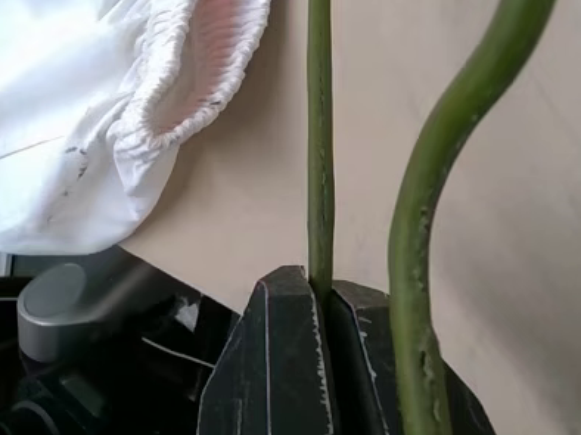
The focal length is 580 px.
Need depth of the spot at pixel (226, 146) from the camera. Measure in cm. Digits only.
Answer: 20.1
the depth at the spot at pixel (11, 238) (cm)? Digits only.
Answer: 22.4
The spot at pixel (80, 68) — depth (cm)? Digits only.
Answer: 20.0
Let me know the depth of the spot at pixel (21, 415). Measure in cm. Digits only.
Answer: 34.2
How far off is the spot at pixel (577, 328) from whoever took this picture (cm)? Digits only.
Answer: 14.6
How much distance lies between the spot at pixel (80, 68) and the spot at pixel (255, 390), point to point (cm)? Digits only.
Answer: 17.0
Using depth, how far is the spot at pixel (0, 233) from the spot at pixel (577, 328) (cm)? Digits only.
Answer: 20.6
